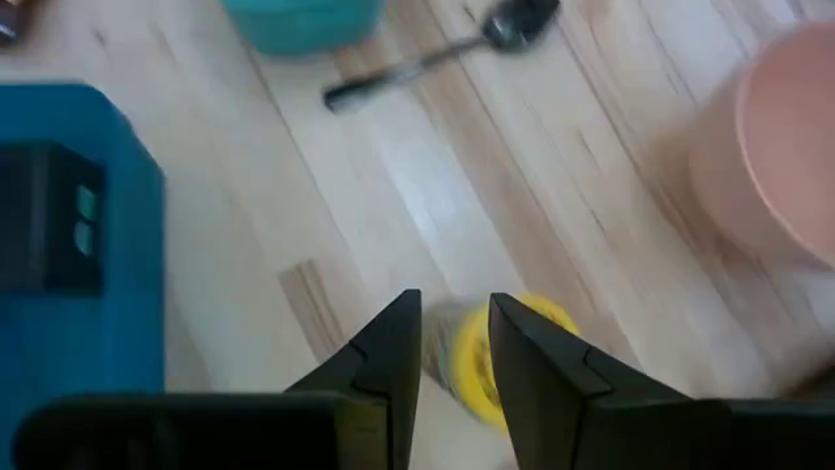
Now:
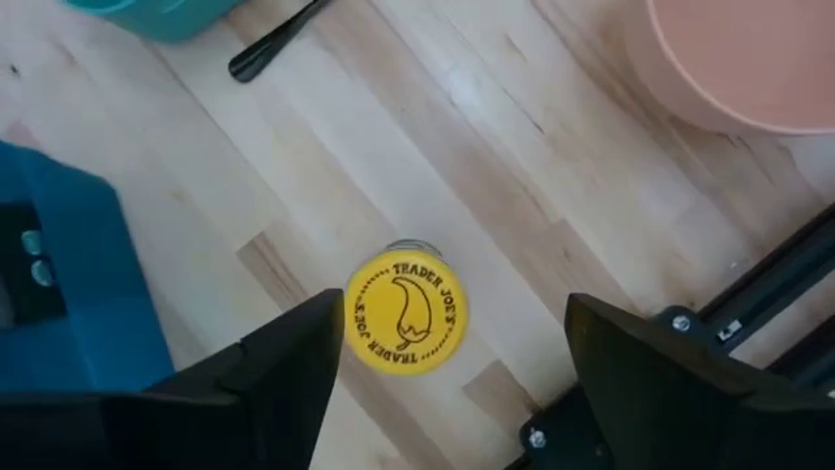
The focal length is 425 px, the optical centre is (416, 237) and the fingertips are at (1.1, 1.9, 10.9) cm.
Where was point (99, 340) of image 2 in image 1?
[121, 334]
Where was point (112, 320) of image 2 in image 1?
[134, 317]
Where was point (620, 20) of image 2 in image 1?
[683, 141]
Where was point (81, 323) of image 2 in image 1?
[111, 308]
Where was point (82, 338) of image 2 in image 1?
[109, 325]
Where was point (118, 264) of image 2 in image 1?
[149, 258]
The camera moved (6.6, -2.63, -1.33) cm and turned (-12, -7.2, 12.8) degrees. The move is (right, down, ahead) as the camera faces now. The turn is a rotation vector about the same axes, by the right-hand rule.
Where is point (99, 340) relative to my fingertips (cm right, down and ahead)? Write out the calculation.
In image 1: (121, 334)
Lens distortion: small
Without the rotation = (121, 334) rotated by (12, 7.2, -12.8) degrees = (219, 291)
Shift in x = 219 - 99 = 120 px
Pixels from centre = 219 - 416 = -197 px
Depth = (focal length × move right - pixels from centre × move ahead) / shift = (425 × 6.6 - (-197) × (-1.33)) / 120 = (2805 - 262.01) / 120 = 2542.99 / 120 = 21.2 cm
Right of the camera ≈ -16.0 cm
Down from the camera ≈ 5.2 cm
Offset = (right, down, depth) - fingertips = (-16.0, 5.2, 21.2) - (1.1, 1.9, 10.9) = (-17.1, 3.3, 10.3) cm
Would the fingertips close on that exact spot? no
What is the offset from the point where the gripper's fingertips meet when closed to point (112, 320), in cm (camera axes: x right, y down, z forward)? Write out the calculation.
In image 1: (134, 317)
Lens distortion: small
Without the rotation = (134, 317) rotated by (12, 7.2, -12.8) degrees = (224, 274)
Shift in x = 224 - 112 = 112 px
Pixels from centre = 224 - 416 = -192 px
Depth = (focal length × move right - pixels from centre × move ahead) / shift = (425 × 6.6 - (-192) × (-1.33)) / 112 = (2805 - 255.36) / 112 = 2549.64 / 112 = 22.8 cm
Right of the camera ≈ -16.5 cm
Down from the camera ≈ 4.5 cm
Offset = (right, down, depth) - fingertips = (-16.5, 4.5, 22.8) - (1.1, 1.9, 10.9) = (-17.6, 2.6, 11.9) cm
Would the fingertips close on that exact spot? no
